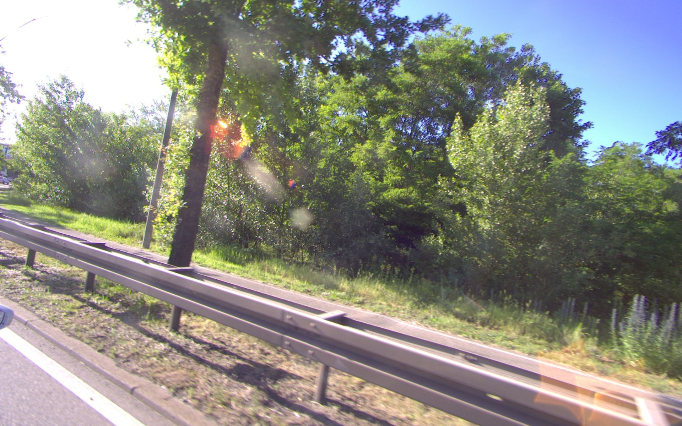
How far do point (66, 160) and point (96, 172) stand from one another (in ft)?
13.0

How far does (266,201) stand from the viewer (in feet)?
37.4

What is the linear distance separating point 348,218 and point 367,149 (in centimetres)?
533

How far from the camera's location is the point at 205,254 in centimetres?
1135

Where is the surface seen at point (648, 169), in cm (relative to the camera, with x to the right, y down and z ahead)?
(2622, -434, 3006)

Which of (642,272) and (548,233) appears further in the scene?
(642,272)

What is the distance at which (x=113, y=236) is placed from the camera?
1293 cm

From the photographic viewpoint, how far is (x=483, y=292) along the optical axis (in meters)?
10.5

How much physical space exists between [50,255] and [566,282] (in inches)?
411

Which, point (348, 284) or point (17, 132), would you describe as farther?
point (17, 132)

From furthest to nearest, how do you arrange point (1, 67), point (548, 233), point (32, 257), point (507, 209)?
1. point (1, 67)
2. point (507, 209)
3. point (548, 233)
4. point (32, 257)

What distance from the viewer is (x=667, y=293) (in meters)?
9.10

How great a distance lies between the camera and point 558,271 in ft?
29.4

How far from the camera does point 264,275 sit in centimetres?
883

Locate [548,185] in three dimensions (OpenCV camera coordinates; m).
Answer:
(5.64, -0.99, 9.61)

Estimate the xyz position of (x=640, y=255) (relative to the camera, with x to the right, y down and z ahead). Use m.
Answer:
(8.44, 0.90, 9.92)

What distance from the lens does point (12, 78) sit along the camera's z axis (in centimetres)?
1084

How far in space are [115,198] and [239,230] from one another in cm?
1302

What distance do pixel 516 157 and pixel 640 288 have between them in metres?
5.01

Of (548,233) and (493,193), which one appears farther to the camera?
(493,193)

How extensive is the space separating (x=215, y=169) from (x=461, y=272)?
9.00 meters

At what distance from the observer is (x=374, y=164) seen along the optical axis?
2016 centimetres

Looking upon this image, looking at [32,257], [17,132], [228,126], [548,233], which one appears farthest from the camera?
[17,132]
